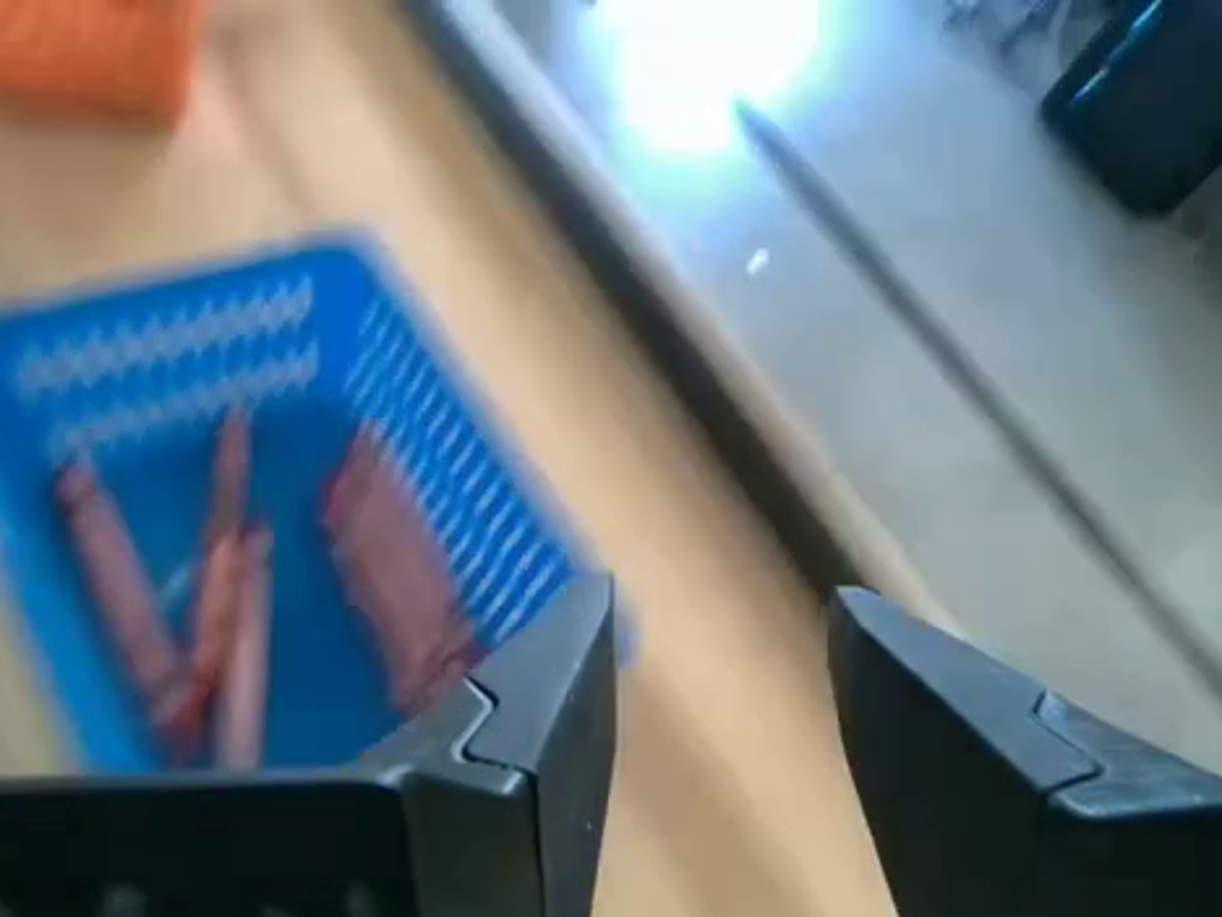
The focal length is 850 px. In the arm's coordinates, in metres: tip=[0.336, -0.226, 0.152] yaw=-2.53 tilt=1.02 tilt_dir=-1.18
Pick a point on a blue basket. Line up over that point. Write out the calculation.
Blue basket: at (108, 374)
Where the gripper would land: (517, 861)
Error right in the picture ≈ -0.131 m
Error up in the picture ≈ 0.108 m
Picture right, in the arm's axes = (cos(yaw), sin(yaw)) = (cos(-2.53), sin(-2.53)) = (-0.819, -0.574)
Picture up, in the arm's axes = (-sin(yaw), cos(yaw)) = (0.574, -0.819)
Move = error right × picture right + error up × picture up = -0.131 × (-0.819, -0.574) + 0.108 × (0.574, -0.819) = (0.169, -0.013) m
New position = tip + move = (0.336, -0.226) + (0.169, -0.013) = (0.505, -0.239) m
Length of the move = √(0.169² + (-0.013)²) = 0.169 m
Lined up before the move (within 0.02 m)? 0.169 ≥ 0.02, so no
